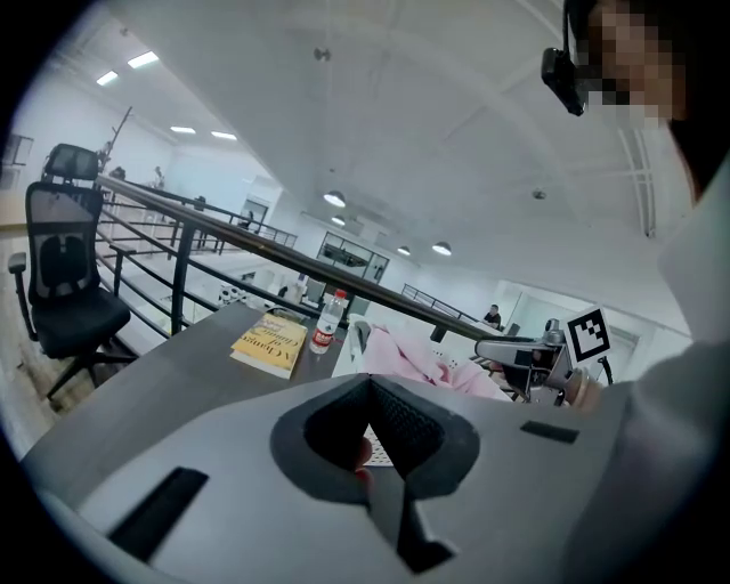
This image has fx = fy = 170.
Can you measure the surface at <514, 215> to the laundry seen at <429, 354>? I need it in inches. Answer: Around 176.9 in
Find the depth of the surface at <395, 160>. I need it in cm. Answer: Around 317.3 cm
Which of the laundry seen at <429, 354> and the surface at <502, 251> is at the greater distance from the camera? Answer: The surface at <502, 251>
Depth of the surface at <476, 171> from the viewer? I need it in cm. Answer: Around 259.6 cm
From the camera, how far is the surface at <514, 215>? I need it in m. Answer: Around 2.981 m
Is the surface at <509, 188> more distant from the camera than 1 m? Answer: Yes
